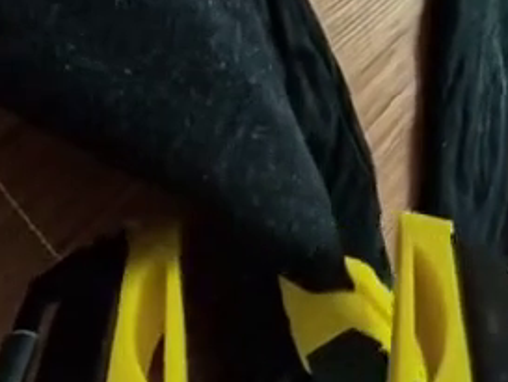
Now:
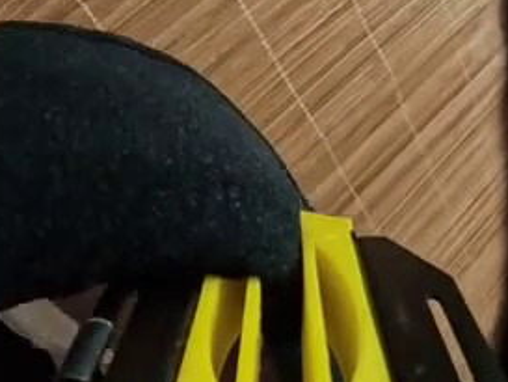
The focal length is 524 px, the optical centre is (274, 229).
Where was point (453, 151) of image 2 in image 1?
hidden
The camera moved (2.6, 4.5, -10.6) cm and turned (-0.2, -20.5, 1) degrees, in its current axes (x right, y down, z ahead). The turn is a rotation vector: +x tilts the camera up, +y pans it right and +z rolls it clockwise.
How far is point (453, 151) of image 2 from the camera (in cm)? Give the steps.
Same point in image 1: hidden, so can't triangulate
Depth ~ 44.4 cm
